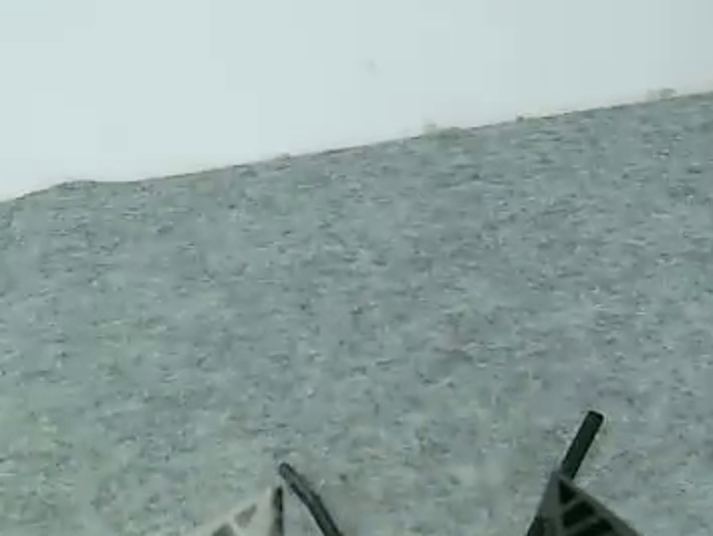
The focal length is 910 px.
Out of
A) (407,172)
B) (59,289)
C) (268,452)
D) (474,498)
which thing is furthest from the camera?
(407,172)

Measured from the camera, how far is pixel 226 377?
334 millimetres

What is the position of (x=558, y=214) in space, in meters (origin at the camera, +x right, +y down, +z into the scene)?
(0.088, -0.023, 0.396)

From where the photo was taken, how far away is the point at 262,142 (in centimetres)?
46.5

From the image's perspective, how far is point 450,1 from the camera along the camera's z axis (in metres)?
0.437

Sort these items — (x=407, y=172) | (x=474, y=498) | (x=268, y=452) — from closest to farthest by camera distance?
(x=474, y=498), (x=268, y=452), (x=407, y=172)

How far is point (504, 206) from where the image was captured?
16.00 inches

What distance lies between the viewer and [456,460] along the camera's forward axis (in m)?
0.289

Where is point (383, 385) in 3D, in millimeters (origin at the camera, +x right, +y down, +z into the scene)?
(10, 42, 322)

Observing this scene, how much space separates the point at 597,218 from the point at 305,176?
14.1 centimetres

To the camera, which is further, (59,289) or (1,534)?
(59,289)

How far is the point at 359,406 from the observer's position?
0.315 m

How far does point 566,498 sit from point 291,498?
0.614 ft

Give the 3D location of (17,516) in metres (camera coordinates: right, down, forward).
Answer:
(-0.109, 0.080, 0.291)

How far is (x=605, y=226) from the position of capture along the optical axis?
38.6 centimetres

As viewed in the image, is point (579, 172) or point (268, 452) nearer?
point (268, 452)

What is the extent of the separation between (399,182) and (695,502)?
21.5 centimetres

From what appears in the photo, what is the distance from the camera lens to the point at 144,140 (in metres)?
0.456

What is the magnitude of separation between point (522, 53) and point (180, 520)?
0.288 metres

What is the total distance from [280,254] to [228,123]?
0.095 meters

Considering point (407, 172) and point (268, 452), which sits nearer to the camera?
point (268, 452)

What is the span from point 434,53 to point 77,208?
187mm

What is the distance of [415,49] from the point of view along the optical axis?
44.8 centimetres
